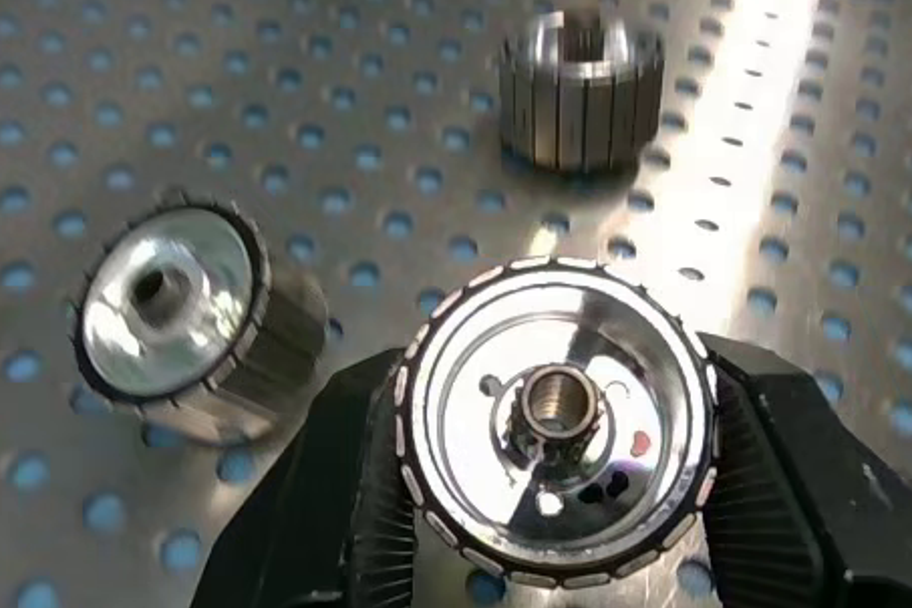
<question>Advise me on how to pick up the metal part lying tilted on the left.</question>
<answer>Grip it firmly around its ridged outer side, aligning the fingers with its tilt so it doesn't roll away.</answer>
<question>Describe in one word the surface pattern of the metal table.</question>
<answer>Perforated</answer>
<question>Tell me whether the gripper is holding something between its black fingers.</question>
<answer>Yes, a round metal part is held between the black fingers.</answer>
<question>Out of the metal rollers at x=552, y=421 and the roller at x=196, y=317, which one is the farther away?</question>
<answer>roller</answer>
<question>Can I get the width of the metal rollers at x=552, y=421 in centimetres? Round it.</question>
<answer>4</answer>
